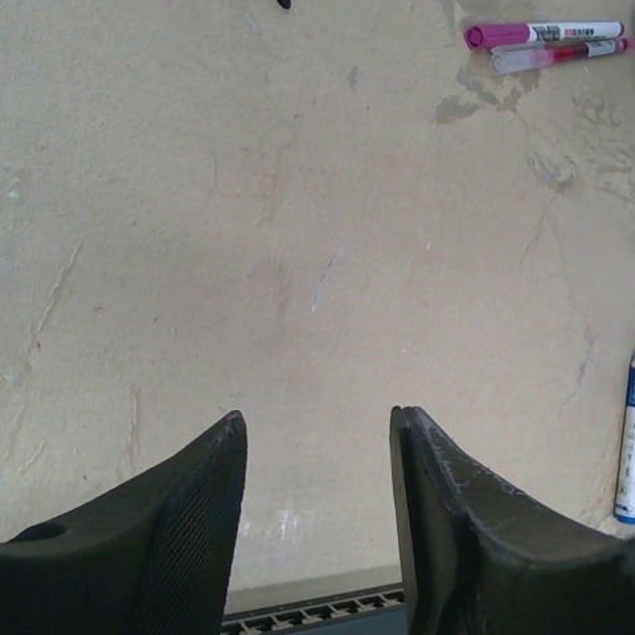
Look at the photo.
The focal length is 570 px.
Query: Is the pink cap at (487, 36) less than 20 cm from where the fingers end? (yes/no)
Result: No
